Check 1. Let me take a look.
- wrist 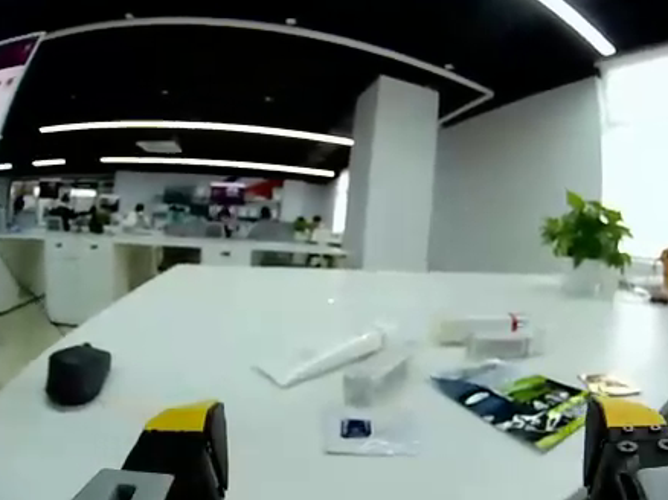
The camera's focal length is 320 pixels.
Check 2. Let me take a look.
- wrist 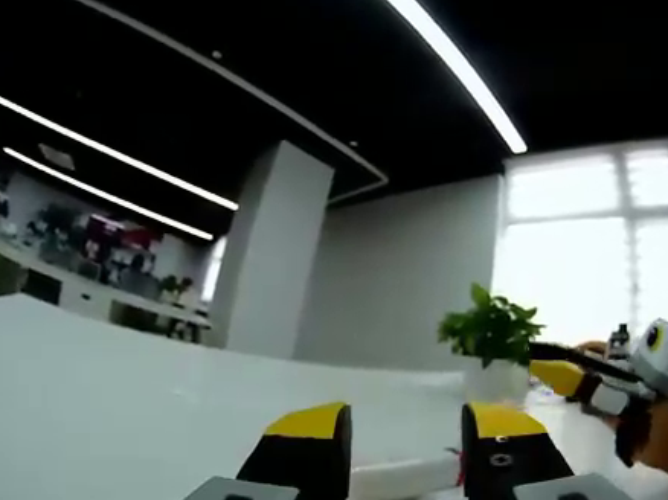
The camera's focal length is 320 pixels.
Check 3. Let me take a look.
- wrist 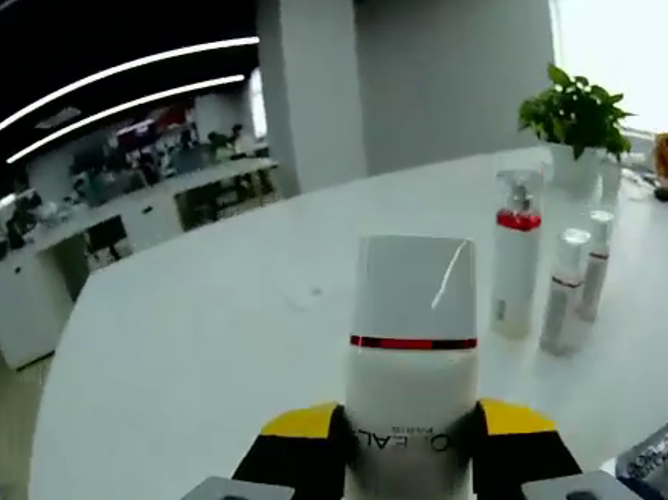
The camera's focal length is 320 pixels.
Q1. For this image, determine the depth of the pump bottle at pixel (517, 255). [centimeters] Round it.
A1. 26 centimeters

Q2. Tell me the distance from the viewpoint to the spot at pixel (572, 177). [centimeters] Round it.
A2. 71 centimeters

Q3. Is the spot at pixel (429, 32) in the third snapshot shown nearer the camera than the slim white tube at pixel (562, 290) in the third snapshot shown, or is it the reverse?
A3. the slim white tube at pixel (562, 290) in the third snapshot shown

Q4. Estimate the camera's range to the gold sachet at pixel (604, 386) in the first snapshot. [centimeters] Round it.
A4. 23 centimeters

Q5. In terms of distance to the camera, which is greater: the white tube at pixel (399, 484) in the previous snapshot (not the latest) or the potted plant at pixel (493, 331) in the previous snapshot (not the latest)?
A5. the potted plant

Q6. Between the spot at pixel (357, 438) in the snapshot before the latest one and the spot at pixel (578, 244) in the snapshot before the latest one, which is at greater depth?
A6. the spot at pixel (578, 244) in the snapshot before the latest one

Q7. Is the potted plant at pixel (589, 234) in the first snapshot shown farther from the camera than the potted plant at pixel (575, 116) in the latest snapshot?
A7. yes

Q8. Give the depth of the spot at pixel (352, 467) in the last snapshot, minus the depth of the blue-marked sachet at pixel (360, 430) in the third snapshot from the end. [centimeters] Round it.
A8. -12 centimeters

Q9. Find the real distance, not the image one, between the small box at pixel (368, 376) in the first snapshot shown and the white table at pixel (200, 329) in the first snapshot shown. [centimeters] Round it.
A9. 28 centimeters

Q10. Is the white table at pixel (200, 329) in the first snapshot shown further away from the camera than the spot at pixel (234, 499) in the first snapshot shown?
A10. yes

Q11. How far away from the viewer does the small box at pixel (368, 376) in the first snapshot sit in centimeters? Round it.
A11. 26 centimeters

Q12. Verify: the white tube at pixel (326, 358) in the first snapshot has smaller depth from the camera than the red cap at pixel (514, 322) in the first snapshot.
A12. yes

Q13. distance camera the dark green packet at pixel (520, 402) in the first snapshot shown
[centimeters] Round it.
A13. 23 centimeters

